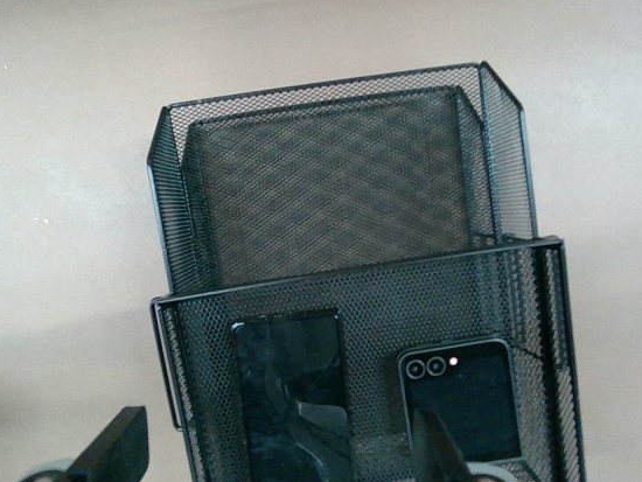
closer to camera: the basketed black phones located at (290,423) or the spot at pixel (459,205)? The basketed black phones located at (290,423)
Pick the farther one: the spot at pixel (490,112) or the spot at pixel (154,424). The spot at pixel (154,424)
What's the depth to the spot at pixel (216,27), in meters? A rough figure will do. 0.40 metres
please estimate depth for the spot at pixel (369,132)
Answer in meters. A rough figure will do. 0.41 metres
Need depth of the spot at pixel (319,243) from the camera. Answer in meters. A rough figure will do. 0.42 metres
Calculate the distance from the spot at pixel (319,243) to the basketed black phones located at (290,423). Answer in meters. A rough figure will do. 0.17 metres
